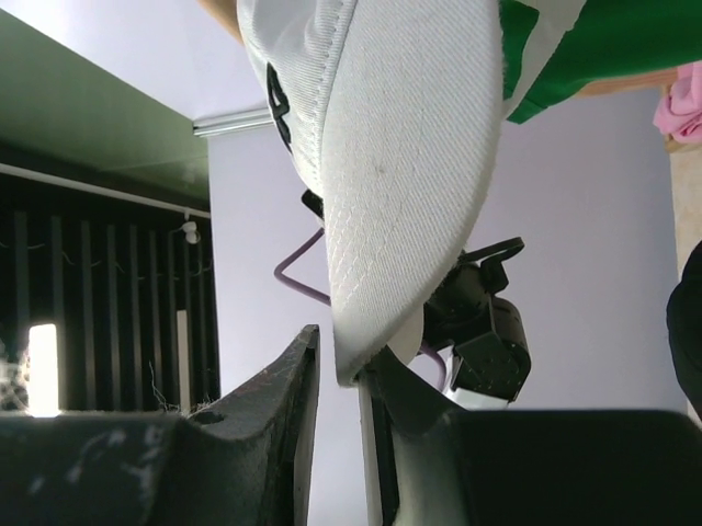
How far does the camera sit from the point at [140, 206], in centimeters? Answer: 221.0 centimeters
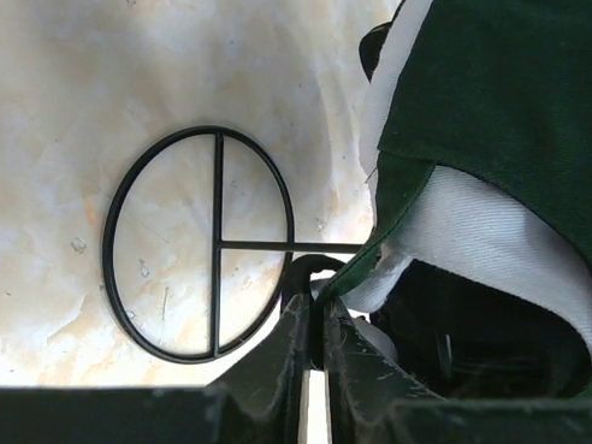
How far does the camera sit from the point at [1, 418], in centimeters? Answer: 3.3 centimeters
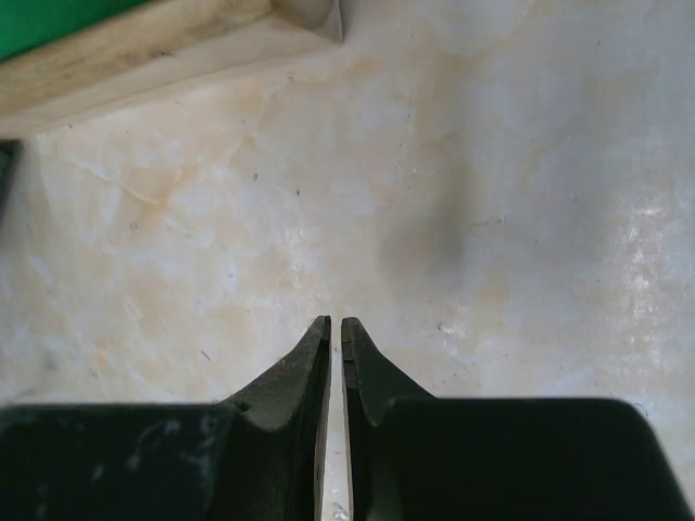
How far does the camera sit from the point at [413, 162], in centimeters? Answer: 16.9 centimeters
